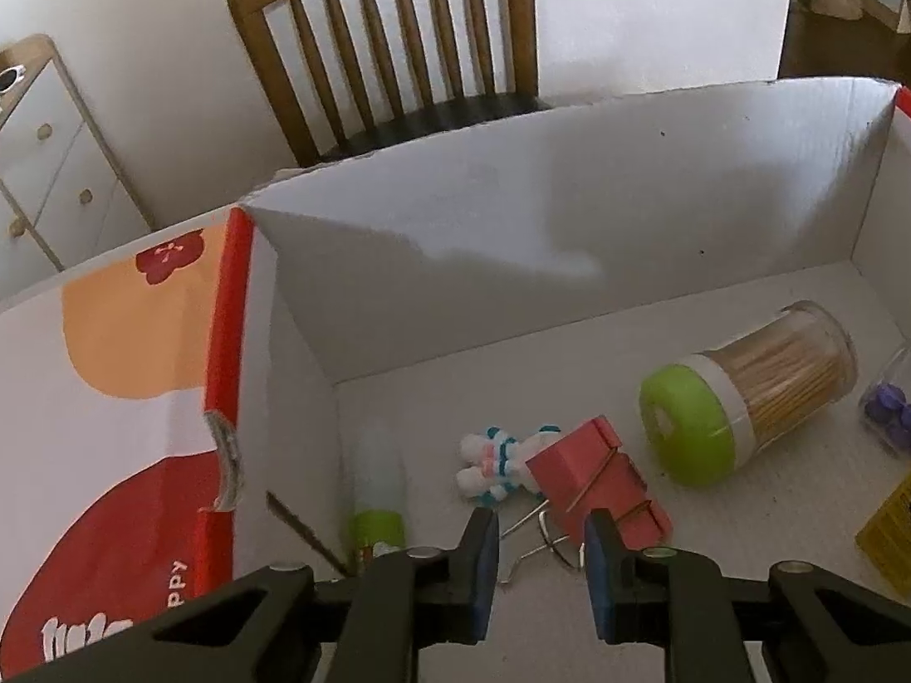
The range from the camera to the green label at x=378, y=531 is 22 centimetres.
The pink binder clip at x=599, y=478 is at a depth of 21 centimetres.
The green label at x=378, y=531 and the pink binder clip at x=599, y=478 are 8 centimetres apart.
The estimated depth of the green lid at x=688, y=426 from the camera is 21 centimetres.
